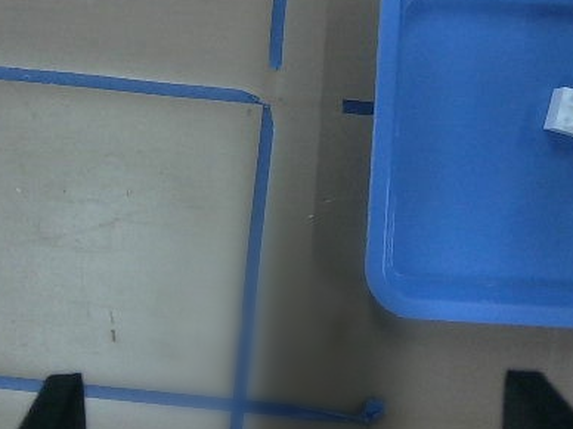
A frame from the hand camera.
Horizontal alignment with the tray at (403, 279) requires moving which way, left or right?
right
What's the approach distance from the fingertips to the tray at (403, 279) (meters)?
0.350
